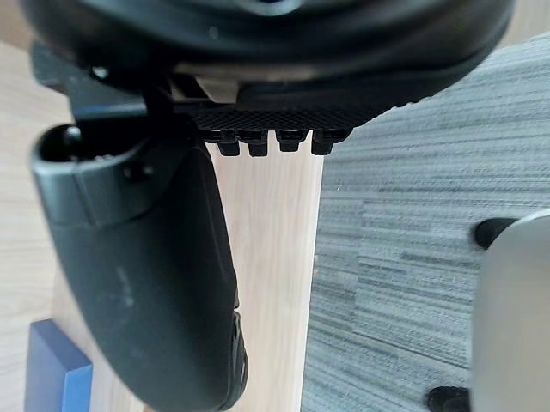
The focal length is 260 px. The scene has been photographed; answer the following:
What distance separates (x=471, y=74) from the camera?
527 mm

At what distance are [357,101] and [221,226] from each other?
4.8 centimetres

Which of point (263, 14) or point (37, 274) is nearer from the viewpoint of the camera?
point (263, 14)

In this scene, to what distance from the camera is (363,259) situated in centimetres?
61.7

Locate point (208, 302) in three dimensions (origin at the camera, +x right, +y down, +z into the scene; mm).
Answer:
(-17, 23, 63)

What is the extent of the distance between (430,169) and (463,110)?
13.2 cm

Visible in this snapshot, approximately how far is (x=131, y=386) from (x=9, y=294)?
0.61m

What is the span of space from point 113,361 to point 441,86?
10.0cm

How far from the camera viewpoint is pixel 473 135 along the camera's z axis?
0.52 meters

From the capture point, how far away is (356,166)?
2.136ft

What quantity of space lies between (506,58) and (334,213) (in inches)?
18.14

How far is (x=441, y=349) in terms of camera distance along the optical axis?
511mm

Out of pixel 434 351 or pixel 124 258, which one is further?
pixel 434 351

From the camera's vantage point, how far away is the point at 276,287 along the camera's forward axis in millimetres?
669

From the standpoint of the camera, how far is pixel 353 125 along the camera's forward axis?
0.09 meters

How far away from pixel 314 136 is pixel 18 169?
59.9cm

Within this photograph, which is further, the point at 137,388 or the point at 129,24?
the point at 137,388

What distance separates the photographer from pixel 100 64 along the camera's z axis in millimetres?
47

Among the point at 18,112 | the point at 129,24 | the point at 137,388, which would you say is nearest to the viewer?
the point at 129,24

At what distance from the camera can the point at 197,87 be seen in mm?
56

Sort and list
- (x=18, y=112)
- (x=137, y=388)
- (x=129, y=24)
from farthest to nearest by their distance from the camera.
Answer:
1. (x=18, y=112)
2. (x=137, y=388)
3. (x=129, y=24)

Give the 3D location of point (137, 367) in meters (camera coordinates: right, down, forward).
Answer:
(-0.033, 0.037, 0.060)

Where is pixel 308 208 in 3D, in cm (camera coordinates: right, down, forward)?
(7.1, -0.2, 65.1)
